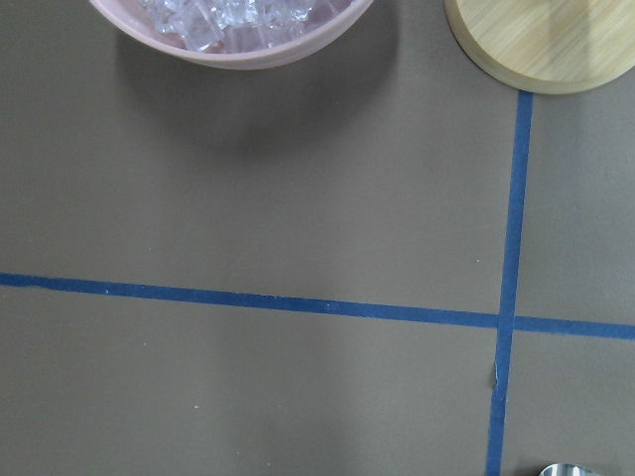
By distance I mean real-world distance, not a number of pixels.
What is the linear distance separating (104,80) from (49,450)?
0.28 metres

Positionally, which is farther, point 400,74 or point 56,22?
point 56,22

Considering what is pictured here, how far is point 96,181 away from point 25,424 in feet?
0.64

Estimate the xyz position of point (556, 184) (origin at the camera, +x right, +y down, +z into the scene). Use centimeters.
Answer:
(16.1, -3.5, 31.1)

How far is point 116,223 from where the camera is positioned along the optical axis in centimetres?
34.0

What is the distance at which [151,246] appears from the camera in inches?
13.29

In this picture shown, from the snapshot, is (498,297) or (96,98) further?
(96,98)

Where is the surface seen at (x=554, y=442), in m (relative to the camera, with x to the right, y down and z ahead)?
(0.162, 0.142, 0.314)

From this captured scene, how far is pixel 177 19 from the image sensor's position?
28.2cm

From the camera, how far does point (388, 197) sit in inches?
12.65

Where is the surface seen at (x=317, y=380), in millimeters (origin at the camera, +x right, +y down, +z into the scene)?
(-1, 103, 329)

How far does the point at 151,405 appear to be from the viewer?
13.40 inches

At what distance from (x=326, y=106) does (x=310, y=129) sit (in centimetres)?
2.0

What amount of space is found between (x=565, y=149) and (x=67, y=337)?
1.253ft

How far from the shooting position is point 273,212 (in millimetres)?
329

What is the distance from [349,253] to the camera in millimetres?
325

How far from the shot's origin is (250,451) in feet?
1.10

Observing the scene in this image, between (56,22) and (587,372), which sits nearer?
(587,372)

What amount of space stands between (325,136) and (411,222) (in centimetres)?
8.5

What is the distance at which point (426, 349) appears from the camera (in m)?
0.32

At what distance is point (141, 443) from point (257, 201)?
7.90 inches
